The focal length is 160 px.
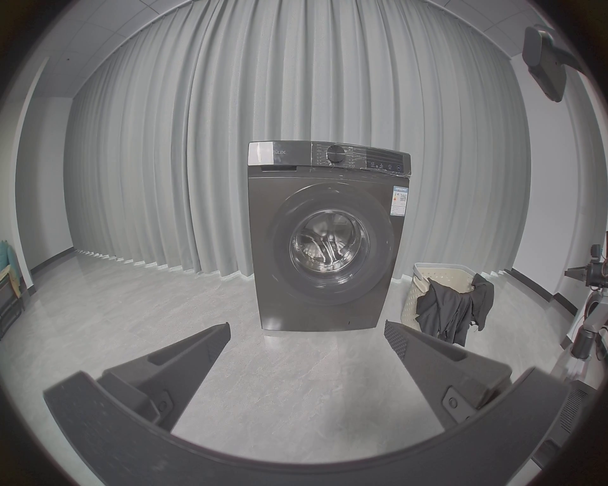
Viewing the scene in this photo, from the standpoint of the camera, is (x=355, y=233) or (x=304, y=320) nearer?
(x=355, y=233)

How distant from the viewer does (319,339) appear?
0.74m

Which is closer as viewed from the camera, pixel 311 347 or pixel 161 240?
pixel 311 347

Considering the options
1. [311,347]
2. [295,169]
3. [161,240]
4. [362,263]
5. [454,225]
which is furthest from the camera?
[161,240]

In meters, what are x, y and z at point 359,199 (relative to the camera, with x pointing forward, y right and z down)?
(0.521, 0.186, -0.142)

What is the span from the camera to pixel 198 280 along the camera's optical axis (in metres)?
1.16

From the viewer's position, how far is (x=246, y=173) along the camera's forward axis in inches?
41.32

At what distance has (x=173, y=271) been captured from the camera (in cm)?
125.6

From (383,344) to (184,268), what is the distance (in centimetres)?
155.2

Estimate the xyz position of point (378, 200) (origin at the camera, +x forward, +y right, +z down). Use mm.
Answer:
(556, 270, -154)

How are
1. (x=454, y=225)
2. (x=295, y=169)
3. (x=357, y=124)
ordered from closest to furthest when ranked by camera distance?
(x=295, y=169)
(x=357, y=124)
(x=454, y=225)

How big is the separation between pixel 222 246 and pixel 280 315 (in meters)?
0.75

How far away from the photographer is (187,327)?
72.3 centimetres

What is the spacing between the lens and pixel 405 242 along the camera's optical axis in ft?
3.66

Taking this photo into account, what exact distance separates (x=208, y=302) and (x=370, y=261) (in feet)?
3.23

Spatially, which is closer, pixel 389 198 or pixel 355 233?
pixel 389 198

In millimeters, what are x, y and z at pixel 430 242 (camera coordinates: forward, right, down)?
(1159, 1052, 2)

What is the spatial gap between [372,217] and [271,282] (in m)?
0.47

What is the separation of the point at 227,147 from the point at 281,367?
1.33 metres

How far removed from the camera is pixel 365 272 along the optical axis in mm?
618

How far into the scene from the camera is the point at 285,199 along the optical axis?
556 millimetres

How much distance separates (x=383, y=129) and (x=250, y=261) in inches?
52.57

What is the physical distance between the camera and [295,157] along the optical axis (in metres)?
0.50
